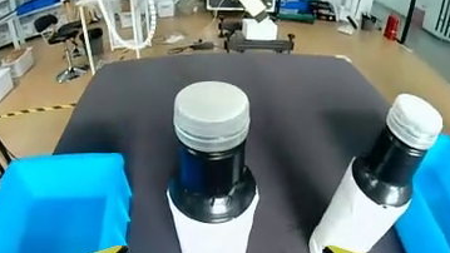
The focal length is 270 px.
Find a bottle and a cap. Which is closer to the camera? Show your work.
Bottle: at (375, 189), depth ≈ 18.0 cm
Cap: at (211, 109), depth ≈ 13.0 cm
Compare the depths: 13.0 < 18.0
Closer to the camera: cap
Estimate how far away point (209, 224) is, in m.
0.164
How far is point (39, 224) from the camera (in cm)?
26.3
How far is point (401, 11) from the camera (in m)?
3.188
